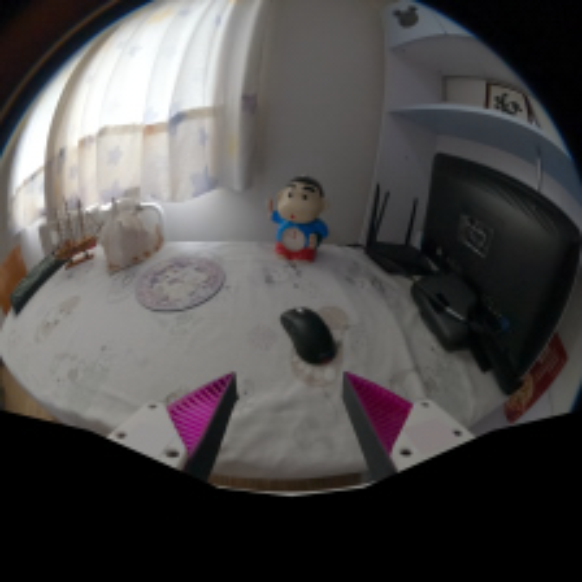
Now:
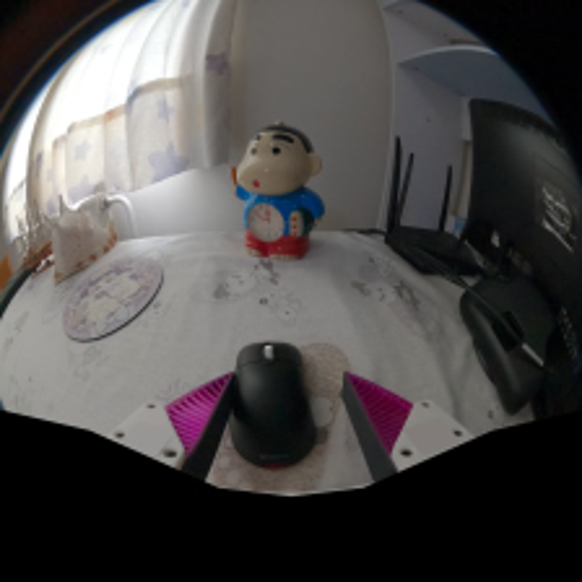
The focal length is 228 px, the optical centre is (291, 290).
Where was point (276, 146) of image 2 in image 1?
[305, 194]
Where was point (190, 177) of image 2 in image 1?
[219, 195]
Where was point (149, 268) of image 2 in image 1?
[209, 264]
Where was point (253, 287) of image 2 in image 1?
[287, 277]
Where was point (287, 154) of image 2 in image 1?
[310, 199]
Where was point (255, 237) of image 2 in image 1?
[285, 248]
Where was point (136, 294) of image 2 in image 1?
[208, 281]
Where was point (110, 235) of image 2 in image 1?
[157, 236]
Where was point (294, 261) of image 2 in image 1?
[309, 263]
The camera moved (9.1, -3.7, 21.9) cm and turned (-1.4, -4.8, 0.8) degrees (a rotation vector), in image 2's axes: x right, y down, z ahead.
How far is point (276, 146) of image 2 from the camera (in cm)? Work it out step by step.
Match in image 1: (305, 194)
Lens distortion: too large to triangulate
Estimated depth ≈ 26.6 cm
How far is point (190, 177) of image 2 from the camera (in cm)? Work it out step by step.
Match in image 1: (219, 195)
Lens distortion: too large to triangulate
Estimated depth ≈ 61.0 cm
